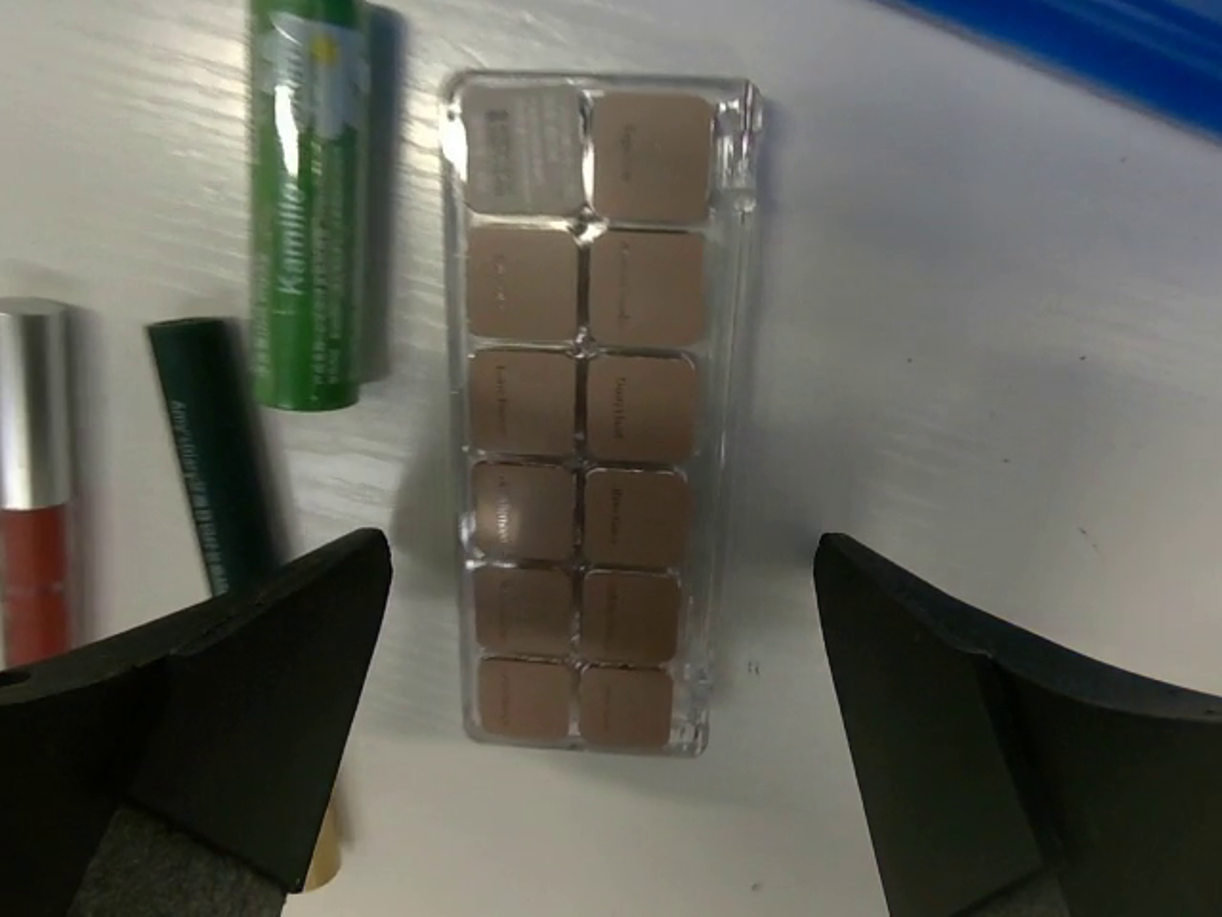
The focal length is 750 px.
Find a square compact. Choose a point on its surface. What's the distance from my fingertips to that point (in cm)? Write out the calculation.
Where the fingertips would meet: pixel (598, 549), depth ≈ 14.9 cm
Square compact: pixel (600, 191), depth ≈ 12.2 cm
Ahead = object depth - fingertip depth = 12.2 - 14.9 = -2.7 cm
Right of the fingertips ≈ 0.1 cm
Down from the fingertips ≈ -6.2 cm
Distance = √(ahead² + right² + down²) = √((-2.7)² + 0.1² + (-6.2)²) = 6.8 cm
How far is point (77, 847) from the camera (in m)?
0.068
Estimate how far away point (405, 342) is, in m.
0.142
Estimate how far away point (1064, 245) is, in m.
0.131
